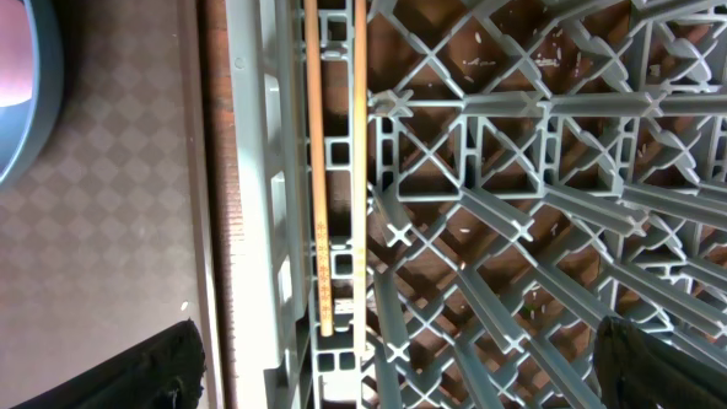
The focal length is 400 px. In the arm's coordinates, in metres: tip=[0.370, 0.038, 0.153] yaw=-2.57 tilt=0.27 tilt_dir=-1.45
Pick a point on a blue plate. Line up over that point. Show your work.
Blue plate: pixel (28, 118)
Where the gripper would land: (361, 224)
Error right in the picture: about -0.149 m
Error up in the picture: about 0.057 m
Picture right, in the arm's axes = (cos(yaw), sin(yaw)) = (cos(-2.57), sin(-2.57)) = (-0.841, -0.541)
Picture up, in the arm's axes = (-sin(yaw), cos(yaw)) = (0.541, -0.841)
Move = error right * picture right + error up * picture up = -0.149 * (-0.841, -0.541) + 0.057 * (0.541, -0.841) = (0.156, 0.033) m
Goal = tip + move = (0.370, 0.038) + (0.156, 0.033) = (0.526, 0.071) m
Length of the move = sqrt(0.156^2 + 0.033^2) = 0.159 m
Lined up to begin with (within 0.02 m)? 0.159 >= 0.02, so no
